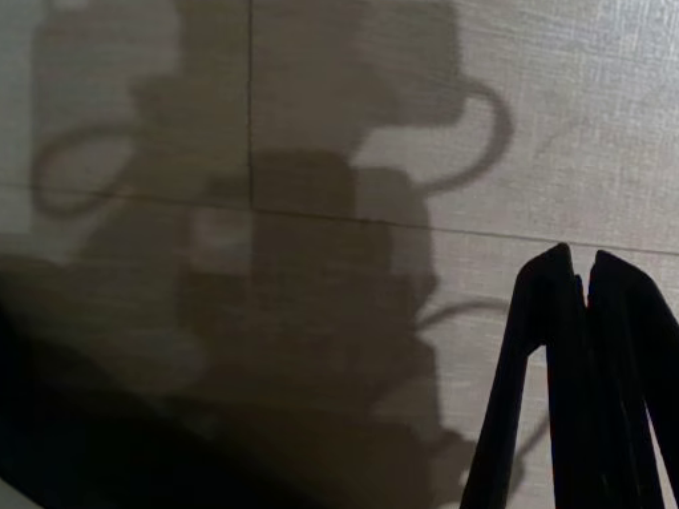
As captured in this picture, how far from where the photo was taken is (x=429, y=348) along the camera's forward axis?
0.500m

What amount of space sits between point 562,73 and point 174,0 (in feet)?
0.651

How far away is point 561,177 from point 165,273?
231mm

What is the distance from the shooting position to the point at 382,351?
0.507m

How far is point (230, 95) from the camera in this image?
47.4 centimetres

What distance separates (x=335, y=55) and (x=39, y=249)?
0.206 m

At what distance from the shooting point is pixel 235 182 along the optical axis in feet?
1.610

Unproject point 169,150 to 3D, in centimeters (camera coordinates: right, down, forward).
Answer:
(-8.7, -5.5, 49.2)

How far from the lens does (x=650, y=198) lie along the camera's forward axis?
0.443 m

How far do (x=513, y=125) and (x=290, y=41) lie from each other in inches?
4.78

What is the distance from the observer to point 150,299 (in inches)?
20.70

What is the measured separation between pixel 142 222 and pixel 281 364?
11.1 centimetres

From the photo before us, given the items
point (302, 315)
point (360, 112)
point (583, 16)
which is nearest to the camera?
point (583, 16)

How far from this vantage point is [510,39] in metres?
0.433

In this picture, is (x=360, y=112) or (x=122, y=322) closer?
(x=360, y=112)

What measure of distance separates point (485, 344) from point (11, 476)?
0.822 feet

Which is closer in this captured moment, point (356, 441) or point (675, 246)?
point (675, 246)

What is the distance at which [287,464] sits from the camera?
546 millimetres

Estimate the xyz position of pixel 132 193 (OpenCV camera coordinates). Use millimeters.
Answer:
(-109, -33, 505)

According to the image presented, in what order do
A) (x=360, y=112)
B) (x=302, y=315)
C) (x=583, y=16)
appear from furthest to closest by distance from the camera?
1. (x=302, y=315)
2. (x=360, y=112)
3. (x=583, y=16)

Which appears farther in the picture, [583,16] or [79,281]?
[79,281]

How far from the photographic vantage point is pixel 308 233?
492mm

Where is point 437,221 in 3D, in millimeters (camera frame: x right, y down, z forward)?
(55, -18, 473)
